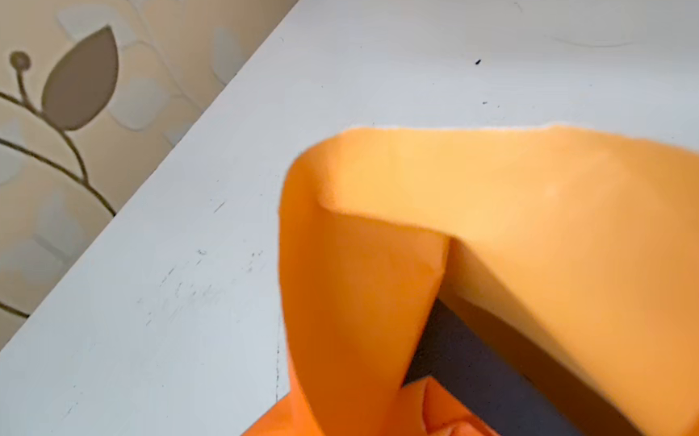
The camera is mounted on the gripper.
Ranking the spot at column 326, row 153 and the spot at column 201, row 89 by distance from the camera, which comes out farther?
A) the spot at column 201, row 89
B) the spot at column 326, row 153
A
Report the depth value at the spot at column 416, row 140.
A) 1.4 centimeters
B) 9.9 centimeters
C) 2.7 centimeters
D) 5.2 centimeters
B
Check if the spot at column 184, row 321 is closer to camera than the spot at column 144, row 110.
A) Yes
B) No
A
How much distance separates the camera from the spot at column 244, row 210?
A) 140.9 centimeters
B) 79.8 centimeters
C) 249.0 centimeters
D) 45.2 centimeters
D
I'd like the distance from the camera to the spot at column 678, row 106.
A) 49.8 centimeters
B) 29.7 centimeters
B
